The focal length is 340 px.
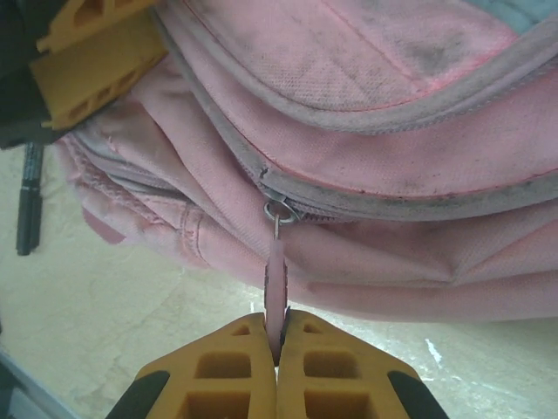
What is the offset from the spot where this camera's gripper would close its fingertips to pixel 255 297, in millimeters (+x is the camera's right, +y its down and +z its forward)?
(-13, 8, 73)

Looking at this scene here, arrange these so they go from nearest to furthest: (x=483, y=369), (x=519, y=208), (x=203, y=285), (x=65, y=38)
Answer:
(x=65, y=38) < (x=519, y=208) < (x=483, y=369) < (x=203, y=285)

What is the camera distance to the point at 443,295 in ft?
0.365

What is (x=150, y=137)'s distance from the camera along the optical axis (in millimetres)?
123

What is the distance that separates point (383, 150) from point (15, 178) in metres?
0.272

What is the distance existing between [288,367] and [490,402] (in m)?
0.106

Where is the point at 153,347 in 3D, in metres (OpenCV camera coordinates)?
(-0.073, 0.080, 0.195)

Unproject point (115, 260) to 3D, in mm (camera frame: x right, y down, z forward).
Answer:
(-101, 32, 207)

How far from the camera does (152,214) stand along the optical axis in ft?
0.491

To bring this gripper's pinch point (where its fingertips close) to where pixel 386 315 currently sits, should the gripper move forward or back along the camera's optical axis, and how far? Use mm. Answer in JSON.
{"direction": "forward", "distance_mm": 25}

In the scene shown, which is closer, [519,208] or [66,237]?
[519,208]

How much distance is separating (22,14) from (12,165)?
0.237 meters

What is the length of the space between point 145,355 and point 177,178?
5.04 inches

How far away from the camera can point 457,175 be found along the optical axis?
3.66 inches

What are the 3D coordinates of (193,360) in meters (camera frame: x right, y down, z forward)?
(-0.017, 0.030, 0.067)

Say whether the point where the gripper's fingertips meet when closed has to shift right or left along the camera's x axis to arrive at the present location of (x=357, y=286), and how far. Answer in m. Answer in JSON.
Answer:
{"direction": "right", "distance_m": 0.026}

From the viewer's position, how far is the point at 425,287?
11.2cm

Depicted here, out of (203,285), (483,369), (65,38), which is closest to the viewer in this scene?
(65,38)

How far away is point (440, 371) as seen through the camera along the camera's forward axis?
5.20 inches

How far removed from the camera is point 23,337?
24.7cm

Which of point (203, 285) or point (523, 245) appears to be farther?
point (203, 285)

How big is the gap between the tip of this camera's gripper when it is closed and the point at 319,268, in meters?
0.029

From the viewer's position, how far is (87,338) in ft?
0.716

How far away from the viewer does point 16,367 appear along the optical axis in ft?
0.823

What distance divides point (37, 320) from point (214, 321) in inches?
6.09

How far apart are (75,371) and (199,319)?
0.370ft
